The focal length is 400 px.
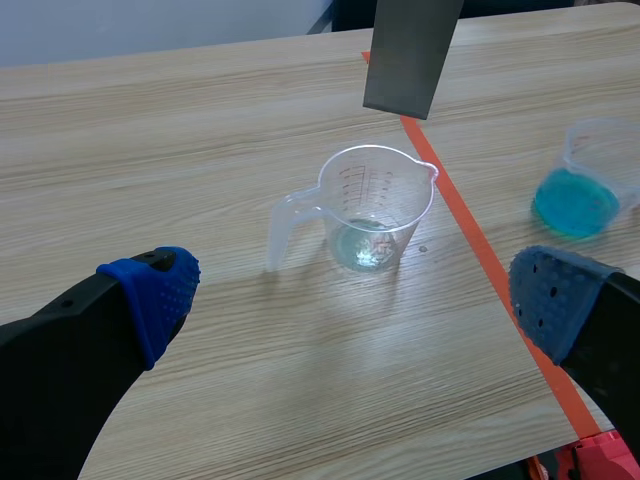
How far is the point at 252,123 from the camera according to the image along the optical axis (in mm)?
486

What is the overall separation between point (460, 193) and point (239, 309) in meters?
0.267

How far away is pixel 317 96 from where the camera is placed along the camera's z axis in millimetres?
519

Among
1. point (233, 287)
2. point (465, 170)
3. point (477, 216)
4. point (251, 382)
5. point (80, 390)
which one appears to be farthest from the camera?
point (465, 170)

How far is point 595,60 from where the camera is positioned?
58.8 centimetres

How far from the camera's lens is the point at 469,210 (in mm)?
420

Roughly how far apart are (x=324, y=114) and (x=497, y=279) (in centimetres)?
28.8

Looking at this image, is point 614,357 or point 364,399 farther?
point 364,399

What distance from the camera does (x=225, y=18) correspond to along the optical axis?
111.6 centimetres

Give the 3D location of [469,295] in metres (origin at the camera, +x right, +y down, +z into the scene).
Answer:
(0.136, 0.045, 0.365)

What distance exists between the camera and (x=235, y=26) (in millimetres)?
1165

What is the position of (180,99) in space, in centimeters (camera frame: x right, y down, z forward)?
(-18.5, -19.2, 50.7)

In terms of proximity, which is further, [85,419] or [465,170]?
[465,170]

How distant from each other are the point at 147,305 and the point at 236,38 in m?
1.294

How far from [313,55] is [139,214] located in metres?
0.342

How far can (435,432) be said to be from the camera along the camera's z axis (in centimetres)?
30.2

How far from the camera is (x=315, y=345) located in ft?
1.109

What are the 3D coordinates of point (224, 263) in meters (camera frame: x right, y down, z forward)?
(-0.095, 0.015, 0.380)

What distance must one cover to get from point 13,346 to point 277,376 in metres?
0.278

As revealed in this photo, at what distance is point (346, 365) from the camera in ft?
1.080

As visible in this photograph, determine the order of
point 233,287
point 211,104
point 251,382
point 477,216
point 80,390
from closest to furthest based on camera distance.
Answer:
point 80,390 → point 251,382 → point 233,287 → point 477,216 → point 211,104

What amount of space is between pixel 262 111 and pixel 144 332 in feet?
1.486

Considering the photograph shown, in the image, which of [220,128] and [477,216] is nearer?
[477,216]
